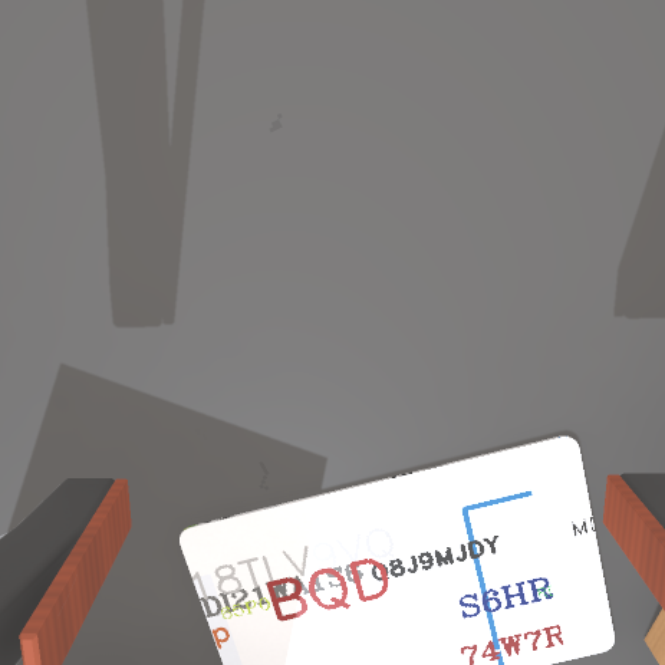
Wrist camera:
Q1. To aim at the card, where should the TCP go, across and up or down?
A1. 0.011 m right and 0.028 m down

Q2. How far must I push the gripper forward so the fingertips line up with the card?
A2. 0.021 m

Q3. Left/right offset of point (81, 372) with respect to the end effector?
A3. 0.056 m left

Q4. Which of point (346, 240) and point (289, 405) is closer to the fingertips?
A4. Point (289, 405)

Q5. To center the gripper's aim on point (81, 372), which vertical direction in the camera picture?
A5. Up

